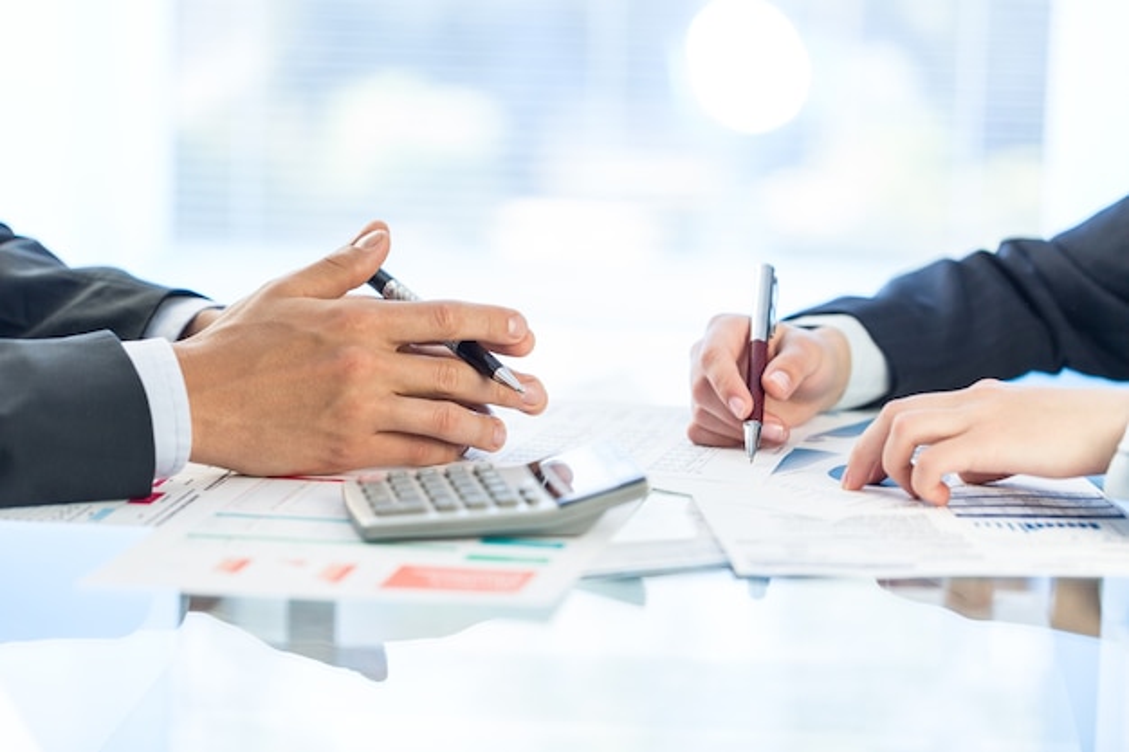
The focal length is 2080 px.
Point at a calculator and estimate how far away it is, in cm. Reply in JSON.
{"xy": [496, 496], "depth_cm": 104.6}
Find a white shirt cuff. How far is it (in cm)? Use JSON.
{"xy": [165, 403], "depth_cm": 114.0}
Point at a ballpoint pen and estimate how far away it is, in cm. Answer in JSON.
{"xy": [760, 352], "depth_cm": 133.4}
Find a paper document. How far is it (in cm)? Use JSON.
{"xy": [336, 556], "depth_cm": 100.3}
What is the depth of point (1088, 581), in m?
1.013
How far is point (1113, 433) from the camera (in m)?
1.154
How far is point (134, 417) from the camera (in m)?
1.121
